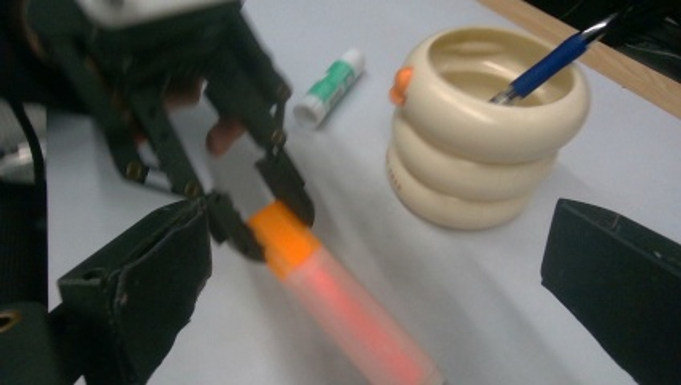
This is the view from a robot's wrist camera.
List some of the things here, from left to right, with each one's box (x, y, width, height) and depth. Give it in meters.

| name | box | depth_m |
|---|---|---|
| green glue stick | [292, 48, 73, 80] | 0.286 |
| cream ceramic cup | [387, 27, 202, 202] | 0.190 |
| blue pen | [490, 13, 127, 91] | 0.177 |

